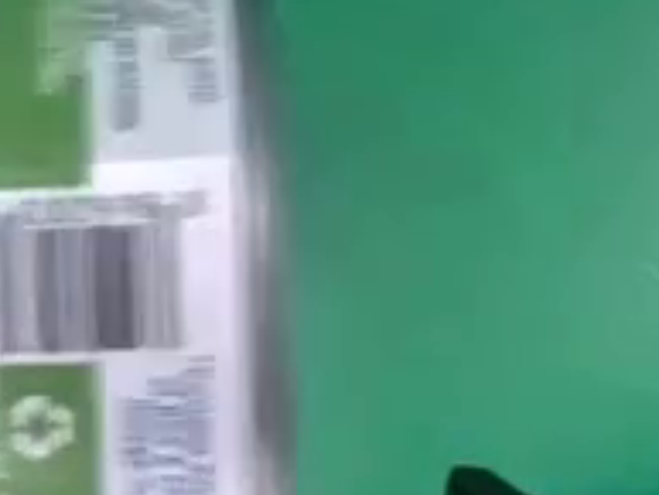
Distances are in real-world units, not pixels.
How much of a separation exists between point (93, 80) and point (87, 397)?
0.027 metres

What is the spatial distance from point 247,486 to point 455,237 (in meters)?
0.097

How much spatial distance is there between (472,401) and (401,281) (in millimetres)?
34

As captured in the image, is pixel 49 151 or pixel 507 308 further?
pixel 507 308

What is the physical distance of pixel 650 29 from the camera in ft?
0.551

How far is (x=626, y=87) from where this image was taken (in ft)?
0.569

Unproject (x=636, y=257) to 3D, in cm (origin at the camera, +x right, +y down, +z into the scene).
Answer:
(4.7, 0.2, 19.5)

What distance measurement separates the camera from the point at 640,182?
185 mm

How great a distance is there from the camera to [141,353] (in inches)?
3.59

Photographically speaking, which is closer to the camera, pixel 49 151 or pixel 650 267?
pixel 49 151

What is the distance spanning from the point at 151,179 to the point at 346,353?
0.365 feet

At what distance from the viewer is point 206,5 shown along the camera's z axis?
0.099 m

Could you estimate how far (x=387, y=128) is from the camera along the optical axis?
0.171m

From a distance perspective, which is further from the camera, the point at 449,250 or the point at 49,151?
the point at 449,250

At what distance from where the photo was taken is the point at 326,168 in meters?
0.174

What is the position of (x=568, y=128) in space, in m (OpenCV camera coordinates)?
(0.033, -0.017, 0.176)

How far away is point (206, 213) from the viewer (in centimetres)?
9.2

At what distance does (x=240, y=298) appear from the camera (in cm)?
9.3

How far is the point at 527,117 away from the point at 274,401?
89 mm

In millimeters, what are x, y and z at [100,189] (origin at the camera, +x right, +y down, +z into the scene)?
(-19, -5, 91)
